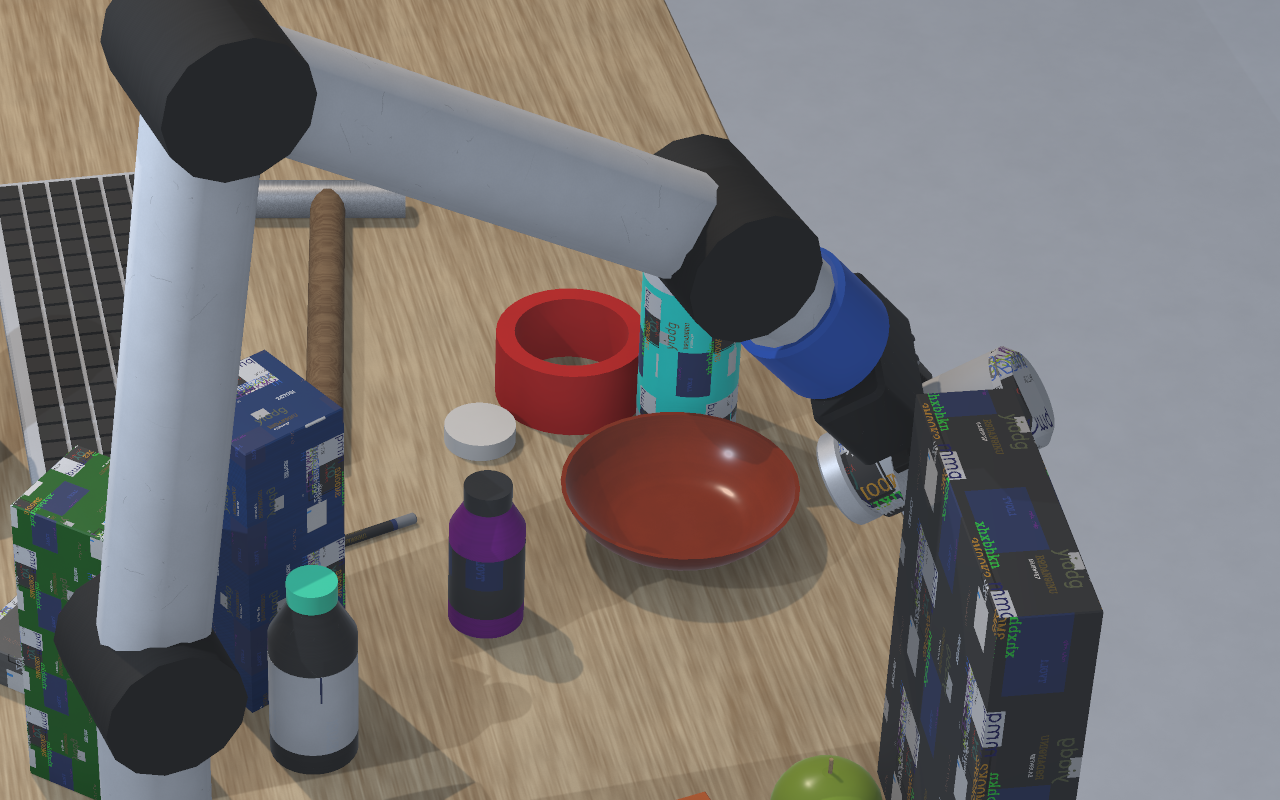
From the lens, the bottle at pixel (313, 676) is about 2.19 meters away.
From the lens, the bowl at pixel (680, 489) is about 2.47 meters away.
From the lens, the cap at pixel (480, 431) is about 2.49 meters away.
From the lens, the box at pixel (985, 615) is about 1.97 meters away.
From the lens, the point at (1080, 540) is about 3.60 meters away.
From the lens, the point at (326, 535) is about 2.25 meters away.
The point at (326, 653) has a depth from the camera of 2.19 meters.
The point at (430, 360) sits 2.57 meters from the camera.
